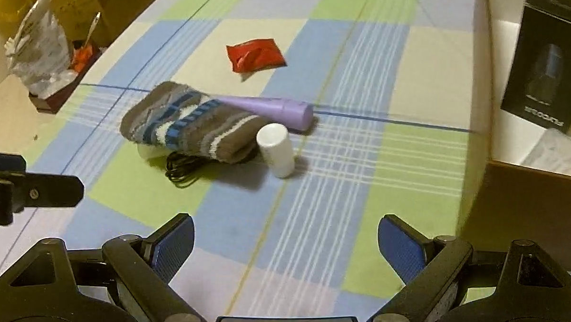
Q1. Which one is more distant from the lens: the red packet at pixel (254, 55) or the black carton?
A1. the red packet

Q2. how long the red packet at pixel (254, 55) in real life
No need to be exact.
A2. approximately 6 centimeters

Q3. What gripper opening do I need for the red packet at pixel (254, 55)? No need to be exact.
A3. approximately 4 centimeters

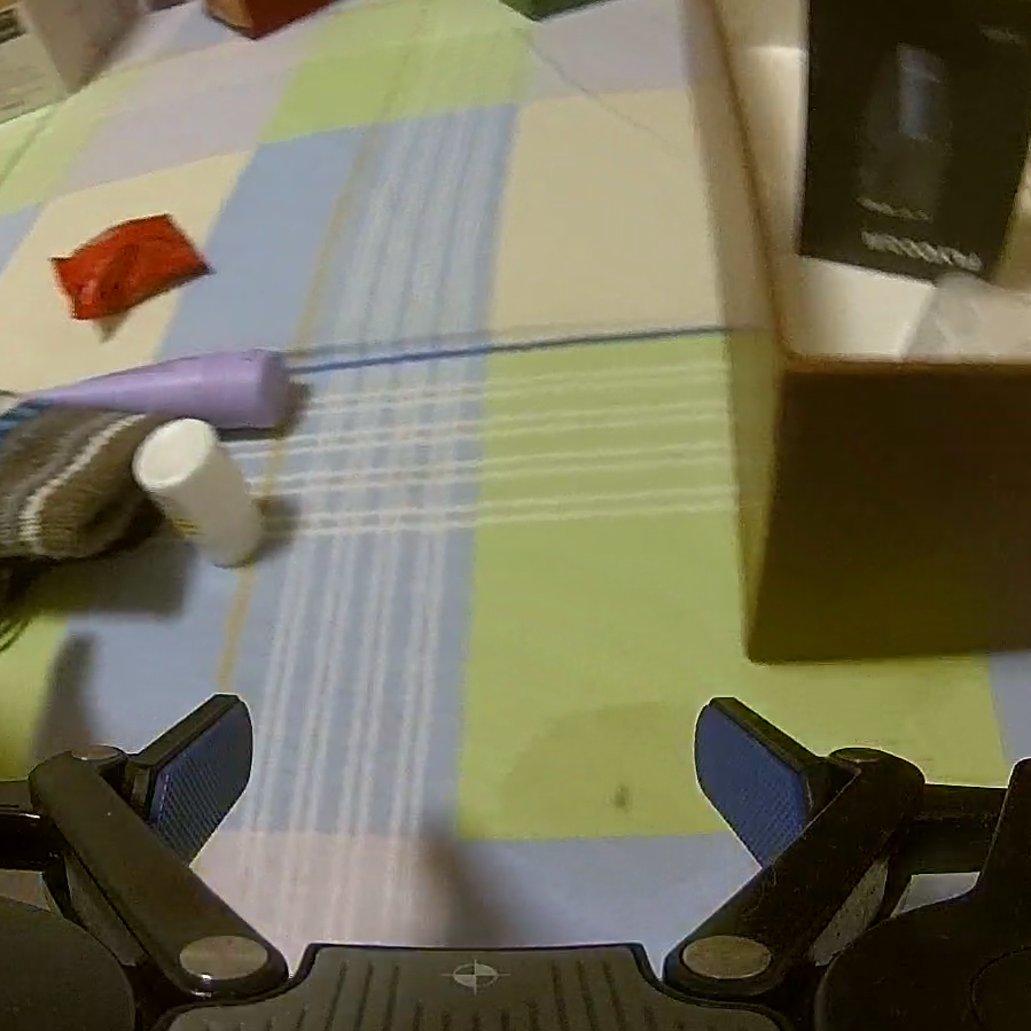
Q4. Which one is more distant from the lens: the small white bottle or the red packet at pixel (141, 257)?
A4. the red packet

Q5. What gripper opening do I need for the small white bottle? No need to be exact.
A5. approximately 3 centimeters

